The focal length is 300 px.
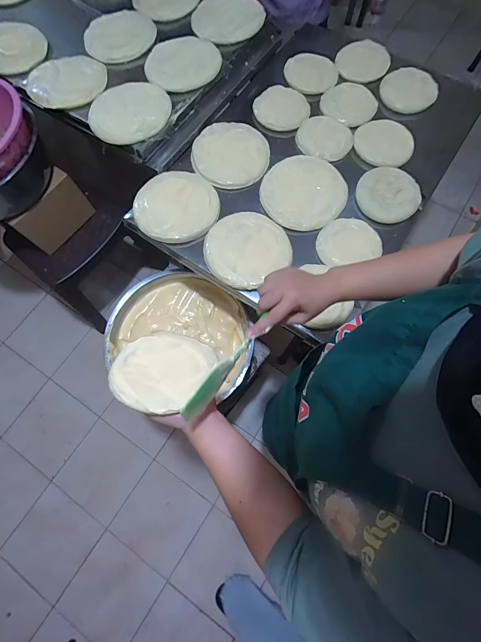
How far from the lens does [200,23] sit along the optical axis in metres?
0.852

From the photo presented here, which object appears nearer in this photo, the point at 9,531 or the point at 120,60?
the point at 120,60

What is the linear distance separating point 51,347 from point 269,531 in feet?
4.571

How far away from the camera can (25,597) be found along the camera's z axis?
1.097 m

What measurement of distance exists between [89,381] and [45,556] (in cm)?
66.3

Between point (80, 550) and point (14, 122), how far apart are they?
142.5 centimetres

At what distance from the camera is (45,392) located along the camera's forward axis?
1324mm

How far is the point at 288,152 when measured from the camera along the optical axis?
80.7 centimetres

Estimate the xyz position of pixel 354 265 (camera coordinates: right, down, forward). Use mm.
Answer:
(163, -79, 432)

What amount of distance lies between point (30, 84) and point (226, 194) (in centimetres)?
59.5

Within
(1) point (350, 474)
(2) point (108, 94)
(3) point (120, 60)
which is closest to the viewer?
(1) point (350, 474)

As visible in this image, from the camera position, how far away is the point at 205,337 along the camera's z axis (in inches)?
33.56

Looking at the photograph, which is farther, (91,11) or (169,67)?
(91,11)

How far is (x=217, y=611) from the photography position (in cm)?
107.6

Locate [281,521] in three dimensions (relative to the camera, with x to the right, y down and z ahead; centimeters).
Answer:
(4.6, 22.9, 34.0)

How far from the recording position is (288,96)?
847 mm

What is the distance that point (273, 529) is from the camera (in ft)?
1.106

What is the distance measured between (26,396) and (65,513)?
51.3cm

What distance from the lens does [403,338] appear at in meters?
0.276

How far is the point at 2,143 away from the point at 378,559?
105.1 cm

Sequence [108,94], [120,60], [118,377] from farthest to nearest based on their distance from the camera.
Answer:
[120,60], [108,94], [118,377]

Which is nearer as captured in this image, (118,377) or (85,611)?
(118,377)

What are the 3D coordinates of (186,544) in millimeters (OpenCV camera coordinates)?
(-211, 870, 1156)
